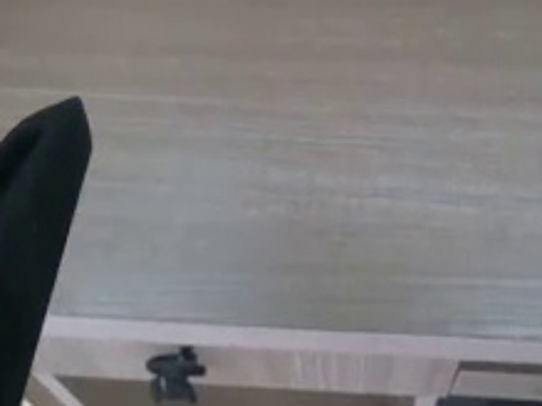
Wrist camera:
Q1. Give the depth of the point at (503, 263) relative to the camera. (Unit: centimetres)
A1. about 38.2 centimetres

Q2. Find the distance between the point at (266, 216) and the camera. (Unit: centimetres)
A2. about 40.3 centimetres

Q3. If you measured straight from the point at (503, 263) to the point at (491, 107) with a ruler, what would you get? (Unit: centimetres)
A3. about 9.0 centimetres

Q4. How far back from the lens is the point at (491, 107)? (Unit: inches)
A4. about 16.8 inches

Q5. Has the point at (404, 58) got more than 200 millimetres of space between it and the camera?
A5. yep

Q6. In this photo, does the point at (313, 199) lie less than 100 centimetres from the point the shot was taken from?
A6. yep

